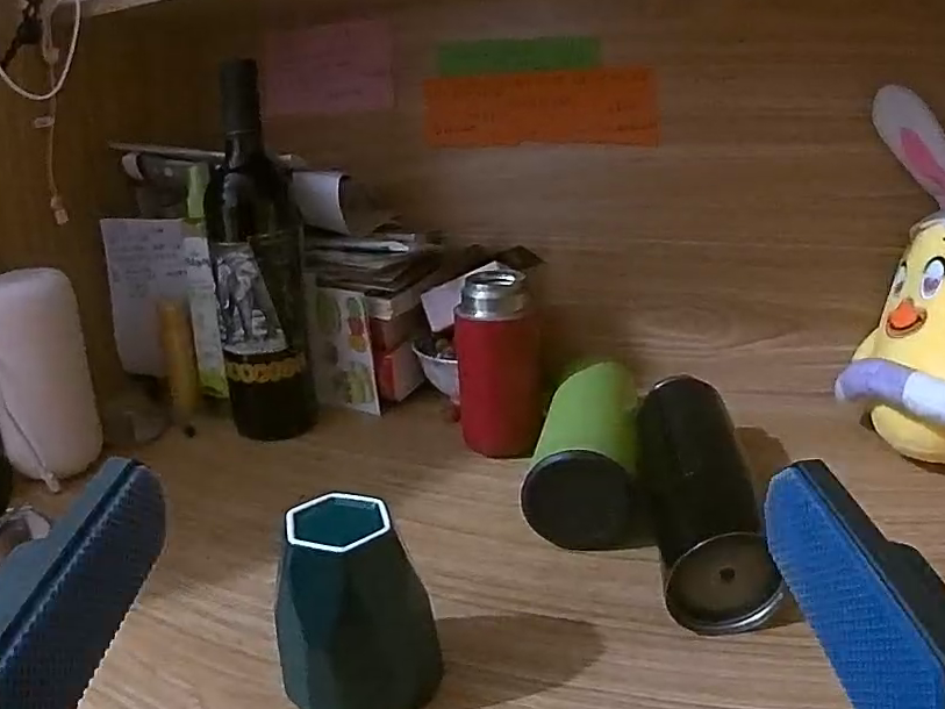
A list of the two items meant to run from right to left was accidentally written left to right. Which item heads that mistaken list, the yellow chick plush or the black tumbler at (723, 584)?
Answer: the black tumbler
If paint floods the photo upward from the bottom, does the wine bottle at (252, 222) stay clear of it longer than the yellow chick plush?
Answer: yes
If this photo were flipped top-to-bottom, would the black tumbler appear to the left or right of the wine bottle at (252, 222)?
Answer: right
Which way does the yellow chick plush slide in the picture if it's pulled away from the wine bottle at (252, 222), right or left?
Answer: right
